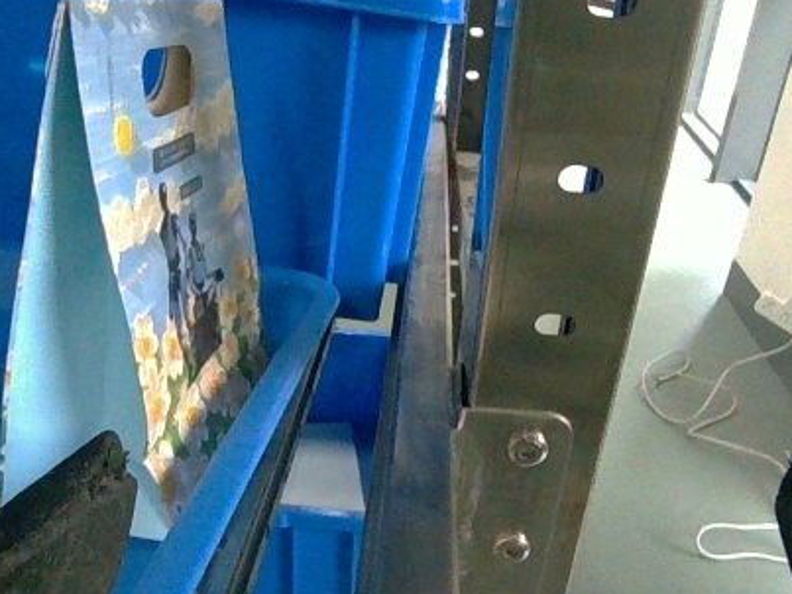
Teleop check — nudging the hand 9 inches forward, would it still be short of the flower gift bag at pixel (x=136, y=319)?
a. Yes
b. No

b

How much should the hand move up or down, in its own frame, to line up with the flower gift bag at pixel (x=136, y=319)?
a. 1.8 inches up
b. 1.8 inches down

b

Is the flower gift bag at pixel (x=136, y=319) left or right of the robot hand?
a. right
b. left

b

